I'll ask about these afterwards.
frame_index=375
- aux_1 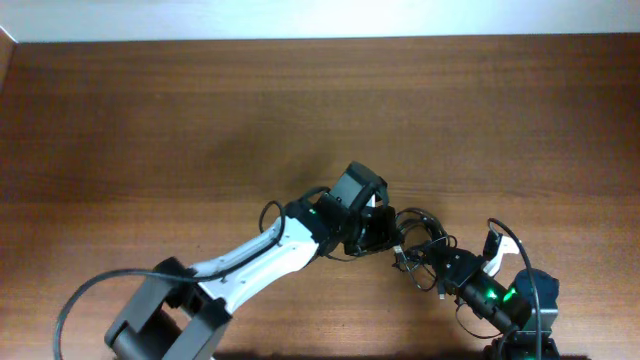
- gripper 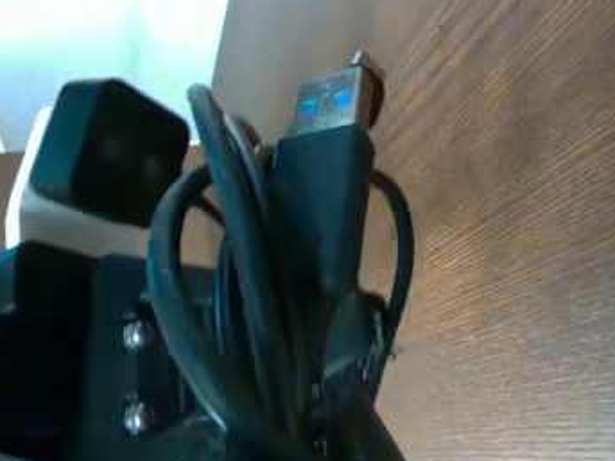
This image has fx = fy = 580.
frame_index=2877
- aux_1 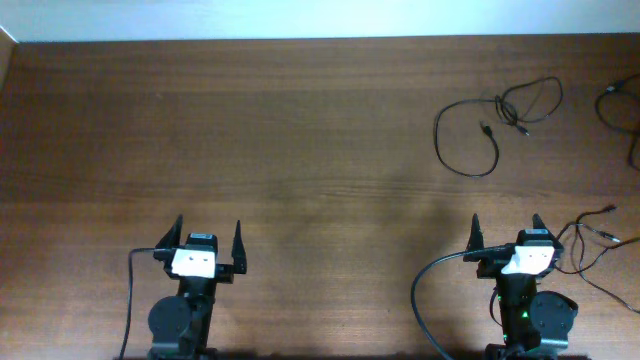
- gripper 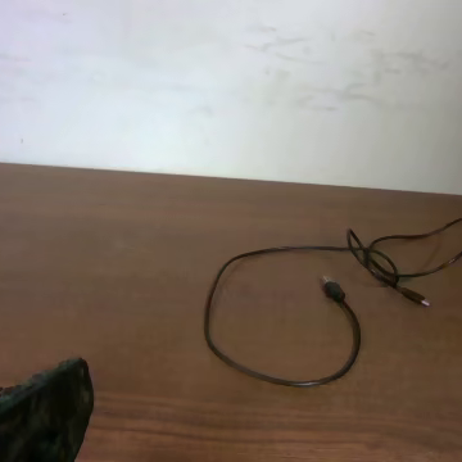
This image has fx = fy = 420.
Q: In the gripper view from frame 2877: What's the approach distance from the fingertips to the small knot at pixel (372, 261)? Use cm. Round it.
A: 33 centimeters in the pointing direction.
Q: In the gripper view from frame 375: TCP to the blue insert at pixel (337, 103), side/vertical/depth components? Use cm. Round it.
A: I'd say 1 centimeter right, 4 centimeters up and 4 centimeters forward.
